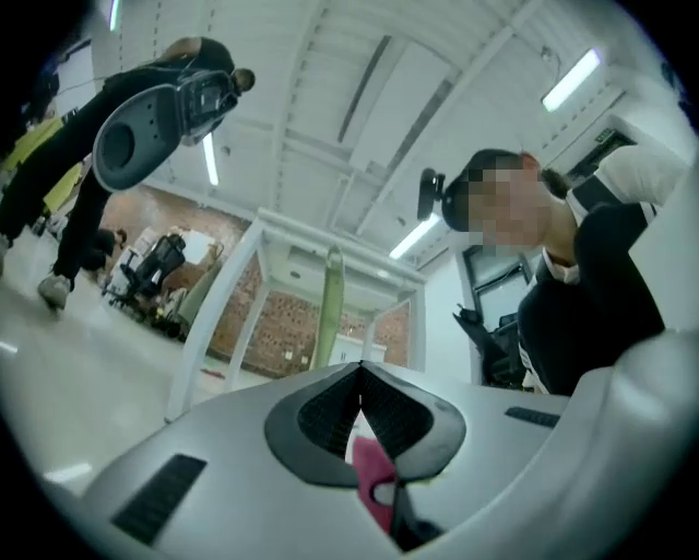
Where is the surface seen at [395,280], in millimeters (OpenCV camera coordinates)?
(173, 1, 721)

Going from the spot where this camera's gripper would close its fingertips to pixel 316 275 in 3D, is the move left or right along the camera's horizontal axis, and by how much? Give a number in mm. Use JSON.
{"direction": "left", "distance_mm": 175}

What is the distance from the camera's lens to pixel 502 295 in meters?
2.04

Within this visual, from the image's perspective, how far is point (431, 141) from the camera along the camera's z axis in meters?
1.76

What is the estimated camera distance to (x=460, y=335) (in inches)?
86.64

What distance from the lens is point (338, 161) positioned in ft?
7.37

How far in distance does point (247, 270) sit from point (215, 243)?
0.69 metres

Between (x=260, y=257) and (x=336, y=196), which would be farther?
(x=336, y=196)

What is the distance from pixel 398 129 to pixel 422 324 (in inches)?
83.95

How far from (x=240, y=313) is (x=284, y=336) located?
30.31 inches

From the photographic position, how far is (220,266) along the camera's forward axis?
2070 millimetres

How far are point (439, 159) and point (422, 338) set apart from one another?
2.55 metres

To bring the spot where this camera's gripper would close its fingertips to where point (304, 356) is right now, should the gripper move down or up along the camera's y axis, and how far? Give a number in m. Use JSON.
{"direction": "down", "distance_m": 1.113}

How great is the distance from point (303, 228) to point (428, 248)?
3.45 metres

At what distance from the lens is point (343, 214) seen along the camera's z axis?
122.83 inches

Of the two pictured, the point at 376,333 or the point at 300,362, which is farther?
the point at 376,333

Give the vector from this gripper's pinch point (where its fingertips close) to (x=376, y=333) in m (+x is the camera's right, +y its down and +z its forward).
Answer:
(0.361, 0.949, 2.950)

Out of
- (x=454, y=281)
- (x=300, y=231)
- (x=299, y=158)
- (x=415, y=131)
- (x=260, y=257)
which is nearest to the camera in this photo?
(x=300, y=231)

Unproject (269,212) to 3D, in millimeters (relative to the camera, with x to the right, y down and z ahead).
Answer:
(-343, -266, 581)

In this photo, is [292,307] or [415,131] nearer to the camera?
[415,131]

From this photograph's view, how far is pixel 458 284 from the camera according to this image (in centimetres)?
258.7

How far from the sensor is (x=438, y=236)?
317.4 centimetres

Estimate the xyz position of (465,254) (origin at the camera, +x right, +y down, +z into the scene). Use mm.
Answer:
(2218, -531, 3012)

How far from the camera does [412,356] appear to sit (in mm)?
612

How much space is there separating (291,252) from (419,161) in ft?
8.06

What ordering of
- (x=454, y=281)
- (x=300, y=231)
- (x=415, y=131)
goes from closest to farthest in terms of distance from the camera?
(x=300, y=231), (x=415, y=131), (x=454, y=281)

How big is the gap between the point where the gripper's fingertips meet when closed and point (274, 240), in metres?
0.70
